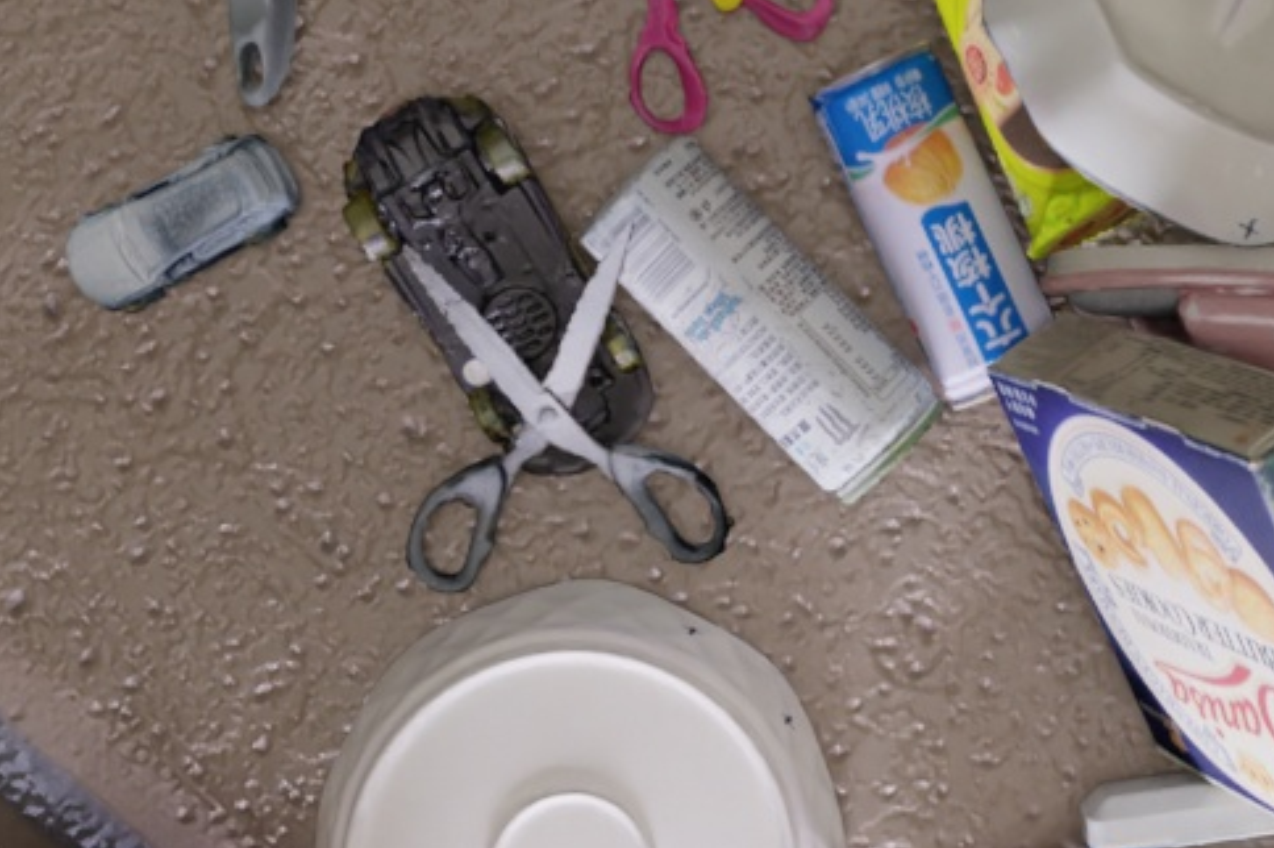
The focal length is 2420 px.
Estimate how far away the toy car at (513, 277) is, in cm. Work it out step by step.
Edges: (390, 108), (612, 444)
Actual size ≈ 15.4 cm
Size in the image = √((612 − 390)² + (444 − 108)²) = 403 px
Distance = focal length × actual size ÷ size in the image = 2420 × 15.4 ÷ 403 = 92.5 cm
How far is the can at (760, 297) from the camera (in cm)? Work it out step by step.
Edges: (626, 182), (900, 454)
Actual size ≈ 14.7 cm
Size in the image = √((900 − 626)² + (454 − 182)²) = 386 px
Distance = focal length × actual size ÷ size in the image = 2420 × 14.7 ÷ 386 = 92.2 cm
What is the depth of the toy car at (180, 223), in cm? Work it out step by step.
Edges: (72, 283), (289, 166)
Actual size ≈ 9.4 cm
Size in the image = √((289 − 72)² + (283 − 166)²) = 247 px
Distance = focal length × actual size ÷ size in the image = 2420 × 9.4 ÷ 247 = 92.1 cm
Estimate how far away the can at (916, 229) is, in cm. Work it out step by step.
Edges: (842, 78), (988, 398)
Actual size ≈ 13.5 cm
Size in the image = √((988 − 842)² + (398 − 78)²) = 352 px
Distance = focal length × actual size ÷ size in the image = 2420 × 13.5 ÷ 352 = 92.8 cm
